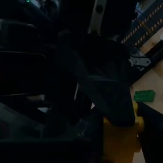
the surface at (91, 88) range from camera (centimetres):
9
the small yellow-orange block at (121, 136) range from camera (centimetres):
8
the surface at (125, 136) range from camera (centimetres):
8
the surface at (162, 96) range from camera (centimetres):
38
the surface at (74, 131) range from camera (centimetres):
6
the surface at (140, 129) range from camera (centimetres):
8
